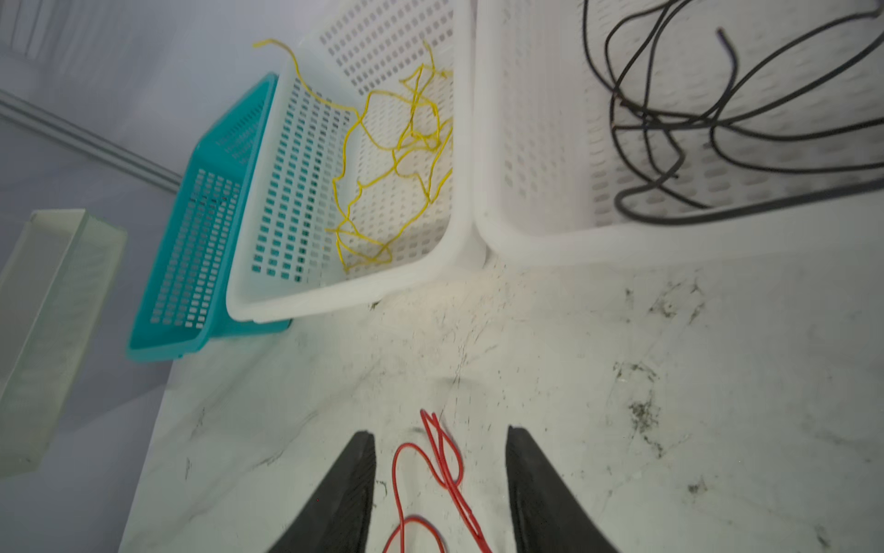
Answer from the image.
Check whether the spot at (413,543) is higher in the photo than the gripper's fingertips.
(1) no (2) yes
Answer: 1
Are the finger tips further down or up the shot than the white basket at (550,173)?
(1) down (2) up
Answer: 1
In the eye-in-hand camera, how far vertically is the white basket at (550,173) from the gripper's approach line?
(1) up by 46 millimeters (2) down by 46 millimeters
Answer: 1
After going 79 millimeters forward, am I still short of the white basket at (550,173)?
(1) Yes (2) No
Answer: 1
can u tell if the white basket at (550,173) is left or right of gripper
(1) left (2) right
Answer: 2
